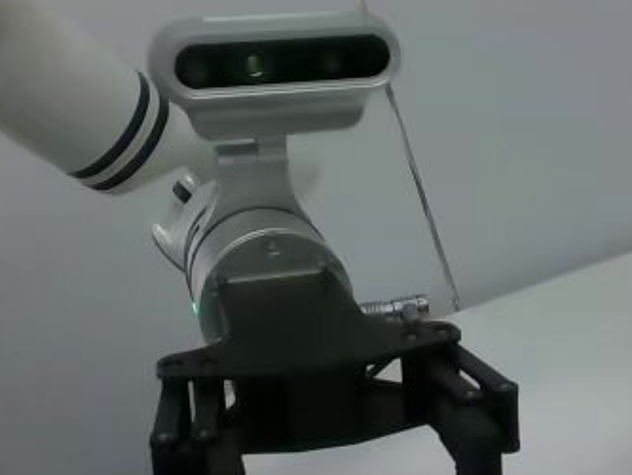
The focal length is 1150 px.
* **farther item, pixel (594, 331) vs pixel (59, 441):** pixel (59, 441)
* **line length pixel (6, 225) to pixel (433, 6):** 35.2 centimetres
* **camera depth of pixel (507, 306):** 84.5 centimetres
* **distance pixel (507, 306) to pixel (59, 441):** 35.3 centimetres
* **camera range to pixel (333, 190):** 86.7 centimetres
